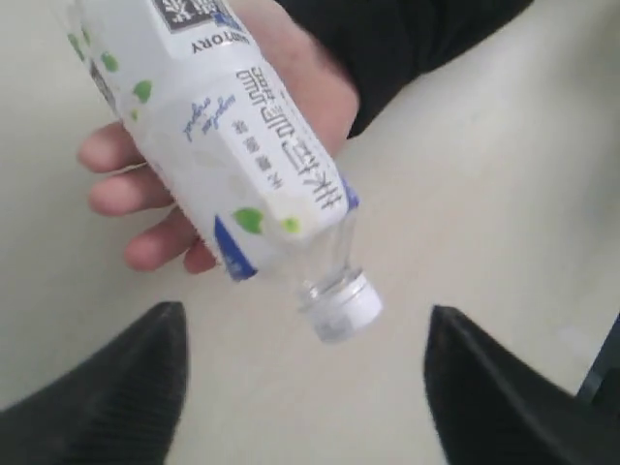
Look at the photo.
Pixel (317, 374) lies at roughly 0.304 meters from the camera.
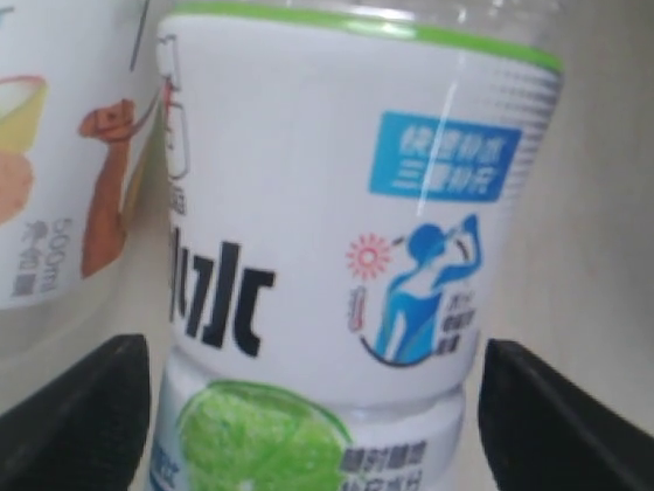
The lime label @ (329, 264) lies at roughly 0.080 meters from the camera.
